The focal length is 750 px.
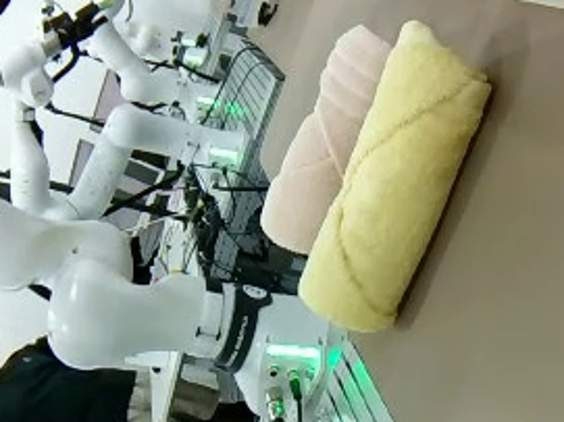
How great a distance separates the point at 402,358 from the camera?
1.809ft

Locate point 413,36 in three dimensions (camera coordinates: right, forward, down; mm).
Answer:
(89, 524, -125)

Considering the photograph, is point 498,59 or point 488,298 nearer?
point 488,298

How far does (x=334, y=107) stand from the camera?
0.687m

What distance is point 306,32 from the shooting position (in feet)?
3.943

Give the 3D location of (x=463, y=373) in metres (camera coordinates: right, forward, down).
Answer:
(0.114, 0.463, 0.102)

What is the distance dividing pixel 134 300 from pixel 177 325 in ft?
0.239

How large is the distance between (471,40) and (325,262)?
0.220 meters

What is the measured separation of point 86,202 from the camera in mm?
2142

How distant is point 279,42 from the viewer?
237.1 centimetres

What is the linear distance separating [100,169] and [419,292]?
1.662 metres

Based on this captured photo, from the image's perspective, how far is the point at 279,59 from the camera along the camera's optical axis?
2.293m

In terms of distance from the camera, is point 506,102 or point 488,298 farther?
point 506,102

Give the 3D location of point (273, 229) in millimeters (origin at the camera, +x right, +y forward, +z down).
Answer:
(-8, 725, 17)

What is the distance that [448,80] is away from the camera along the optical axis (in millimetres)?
509

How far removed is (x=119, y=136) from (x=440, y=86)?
64.35 inches

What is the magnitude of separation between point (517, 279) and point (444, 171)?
11.8cm

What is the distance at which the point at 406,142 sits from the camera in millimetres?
519

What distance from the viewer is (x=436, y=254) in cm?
54.9

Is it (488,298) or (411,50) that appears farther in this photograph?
(411,50)
